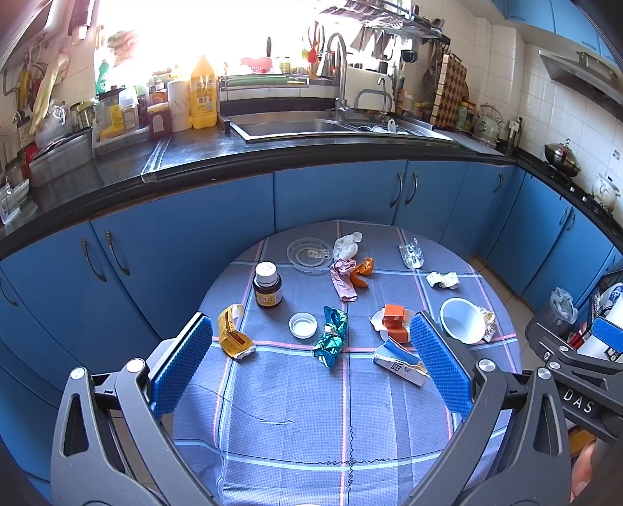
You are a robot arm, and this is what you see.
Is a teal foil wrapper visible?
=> yes
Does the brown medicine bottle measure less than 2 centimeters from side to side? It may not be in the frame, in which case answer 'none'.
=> no
